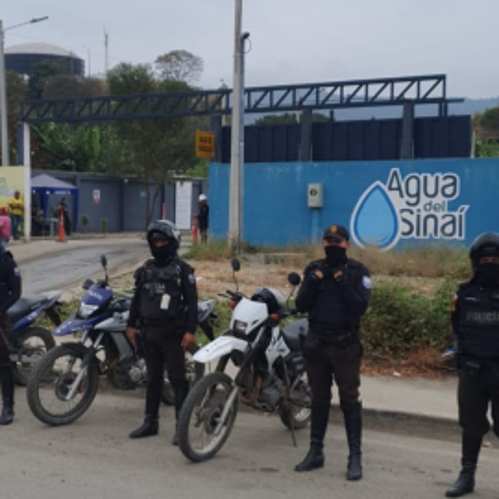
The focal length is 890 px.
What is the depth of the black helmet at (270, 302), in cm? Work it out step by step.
Edges: (257, 290), (283, 310)
Physical span ≈ 25.9 cm
Apparent span = √((283 − 257)² + (310 − 290)²) = 33 px
Depth = focal length × physical span / apparent span = 890 × 25.9 / 33 = 698.5 cm
